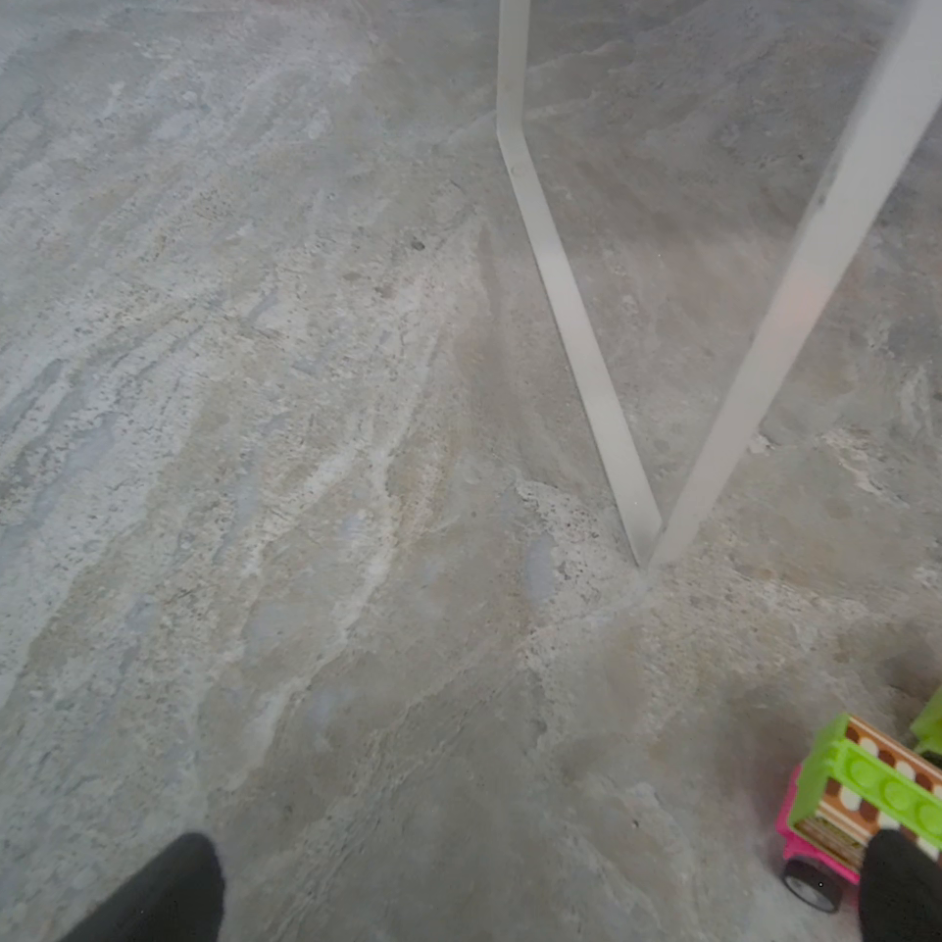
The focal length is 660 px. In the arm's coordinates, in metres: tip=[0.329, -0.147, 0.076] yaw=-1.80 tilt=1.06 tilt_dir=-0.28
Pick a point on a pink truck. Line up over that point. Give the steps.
Pink truck: pixel (877, 793)
Going straight down, the gripper lands at: (508, 903)
Error right in the image ≈ 0.074 m
Error up in the image ≈ 0.016 m
Image right, in the arm's axes = (cos(yaw), sin(yaw)) = (cos(-1.80), sin(-1.80)) = (-0.227, -0.974)
Image up, in the arm's axes = (-sin(yaw), cos(yaw)) = (0.974, -0.227)
Move = error right × image right + error up × image up = 0.074 × (-0.227, -0.974) + 0.016 × (0.974, -0.227) = (-0.001, -0.076) m
Target = tip + move = (0.329, -0.147) + (-0.001, -0.076) = (0.328, -0.223) m
Distance to move = √((-0.001)² + (-0.076)²) = 0.076 m
Lined up to begin with (within 0.02 m)? 0.076 ≥ 0.02, so no
